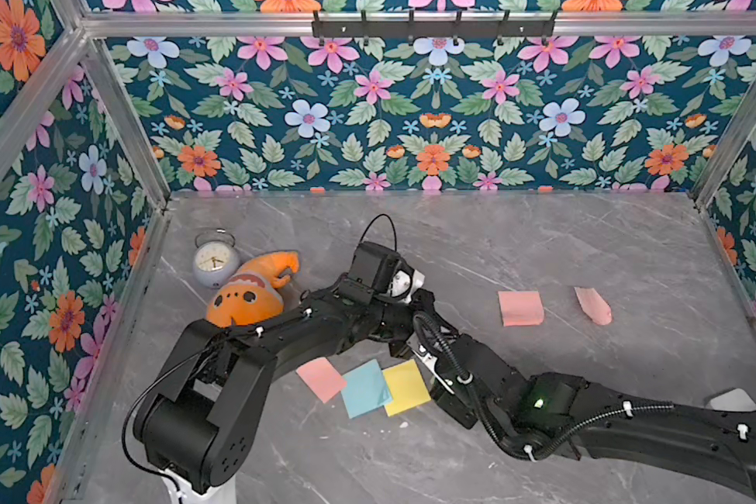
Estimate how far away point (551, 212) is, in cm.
120.0
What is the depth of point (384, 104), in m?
1.098
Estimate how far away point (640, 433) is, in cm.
52.1
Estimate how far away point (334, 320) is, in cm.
67.9
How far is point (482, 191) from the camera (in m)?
1.262
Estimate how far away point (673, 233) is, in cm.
116.6
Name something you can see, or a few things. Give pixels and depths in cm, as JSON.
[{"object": "small white alarm clock", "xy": [217, 260], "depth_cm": 106.5}]
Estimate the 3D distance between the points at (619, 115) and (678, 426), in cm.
76.1
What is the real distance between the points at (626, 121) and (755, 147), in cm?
24.7
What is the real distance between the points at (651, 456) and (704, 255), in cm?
73.3
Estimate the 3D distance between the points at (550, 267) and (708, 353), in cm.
30.7
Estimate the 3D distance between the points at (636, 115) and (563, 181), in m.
0.207
